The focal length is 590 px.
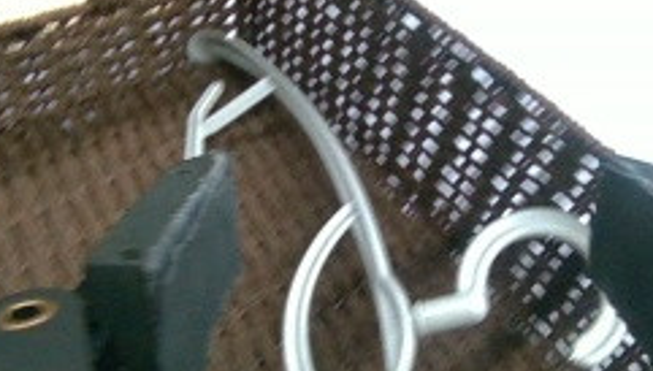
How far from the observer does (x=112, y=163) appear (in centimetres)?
34.4

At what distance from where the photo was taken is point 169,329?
0.244 ft

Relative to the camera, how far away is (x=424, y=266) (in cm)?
31.8

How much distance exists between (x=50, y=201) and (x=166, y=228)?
27.6cm

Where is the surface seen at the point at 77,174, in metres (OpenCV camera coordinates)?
(-0.138, -0.007, 0.336)

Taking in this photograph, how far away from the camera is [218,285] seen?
9.4 centimetres

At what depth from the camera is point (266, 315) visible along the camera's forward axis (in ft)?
0.977

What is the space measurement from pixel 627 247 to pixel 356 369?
21.0 cm

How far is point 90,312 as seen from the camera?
0.236ft

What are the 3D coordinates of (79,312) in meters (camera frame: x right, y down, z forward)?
(-0.027, 0.014, 0.068)

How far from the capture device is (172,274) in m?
0.075

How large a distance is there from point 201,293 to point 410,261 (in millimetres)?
243

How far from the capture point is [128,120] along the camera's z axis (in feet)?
1.203

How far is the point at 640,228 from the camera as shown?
0.085 metres

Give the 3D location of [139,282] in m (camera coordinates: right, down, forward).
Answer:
(-0.022, 0.011, 0.070)
